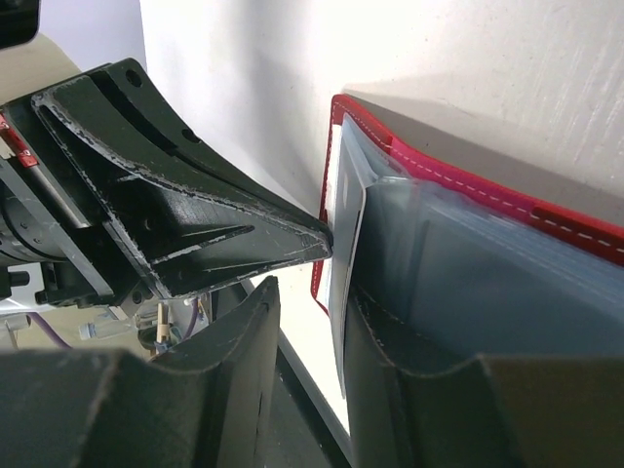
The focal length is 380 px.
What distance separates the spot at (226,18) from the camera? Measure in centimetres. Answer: 24.3 centimetres
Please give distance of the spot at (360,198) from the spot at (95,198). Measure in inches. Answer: 4.2 inches
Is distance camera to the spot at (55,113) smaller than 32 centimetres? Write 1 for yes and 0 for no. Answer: 1
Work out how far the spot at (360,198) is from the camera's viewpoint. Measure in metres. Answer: 0.131 metres
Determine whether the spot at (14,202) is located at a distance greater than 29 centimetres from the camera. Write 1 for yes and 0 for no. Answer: 0
